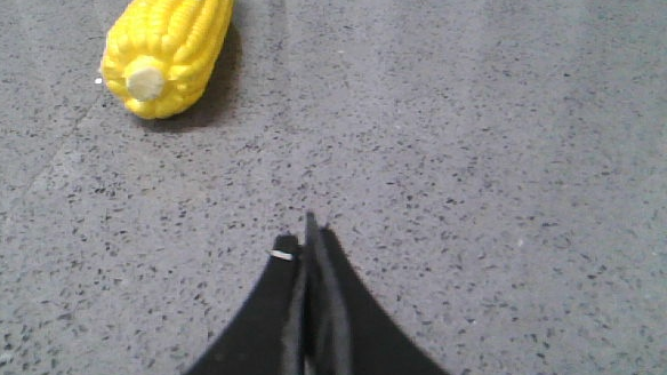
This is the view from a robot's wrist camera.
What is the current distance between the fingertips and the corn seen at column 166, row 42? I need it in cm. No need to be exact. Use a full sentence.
The straight-line distance between the gripper tips and the corn seen at column 166, row 42 is 15cm.
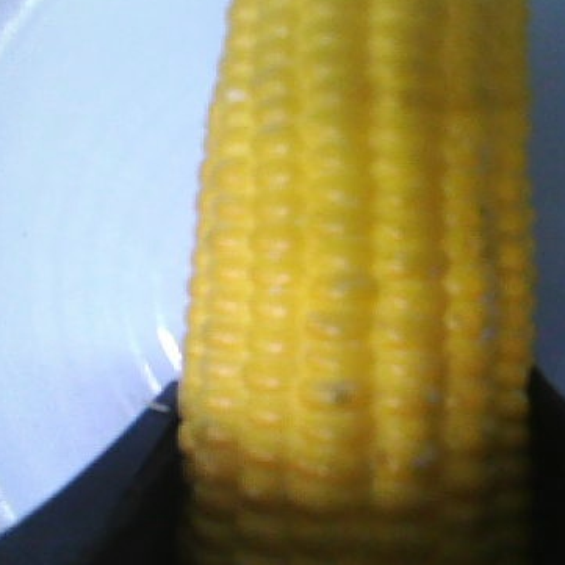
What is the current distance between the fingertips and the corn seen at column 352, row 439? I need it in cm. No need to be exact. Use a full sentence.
The straight-line distance between the gripper tips and the corn seen at column 352, row 439 is 3cm.
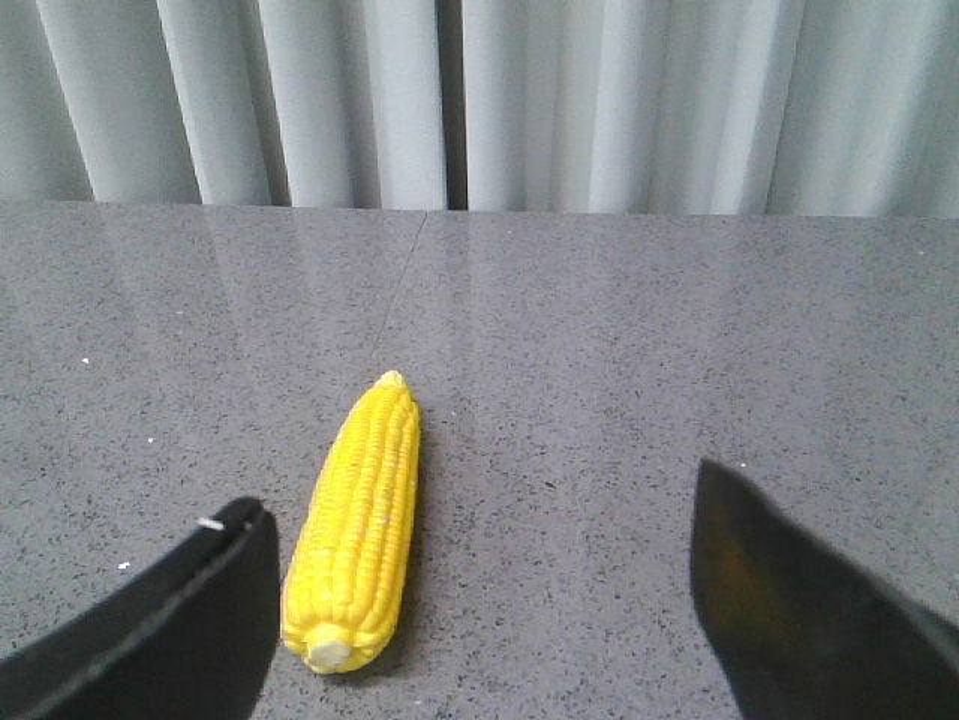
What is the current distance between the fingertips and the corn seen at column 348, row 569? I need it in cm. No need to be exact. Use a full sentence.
The straight-line distance between the gripper tips and the corn seen at column 348, row 569 is 19cm.
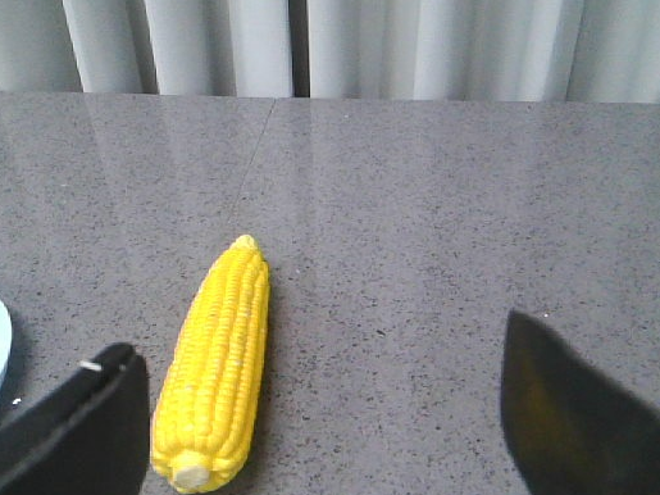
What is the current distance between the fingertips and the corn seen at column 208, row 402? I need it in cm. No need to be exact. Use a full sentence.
The straight-line distance between the gripper tips and the corn seen at column 208, row 402 is 19cm.
